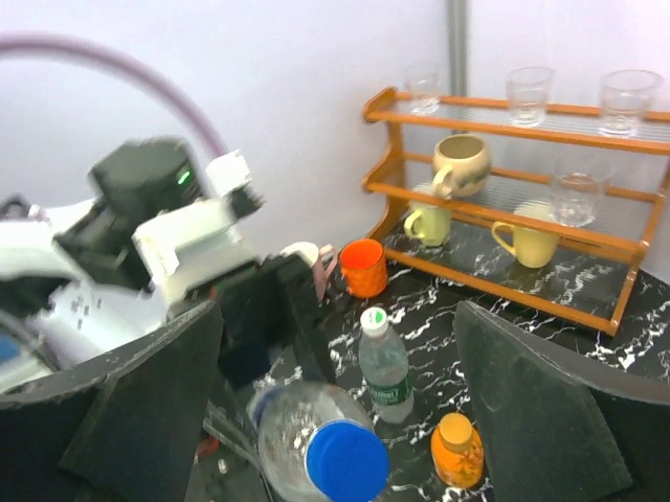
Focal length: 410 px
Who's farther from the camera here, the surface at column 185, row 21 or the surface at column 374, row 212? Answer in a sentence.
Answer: That's the surface at column 374, row 212.
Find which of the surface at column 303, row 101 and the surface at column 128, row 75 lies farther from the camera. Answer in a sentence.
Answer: The surface at column 303, row 101 is further away.
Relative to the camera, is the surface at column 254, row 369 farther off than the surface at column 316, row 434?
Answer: Yes
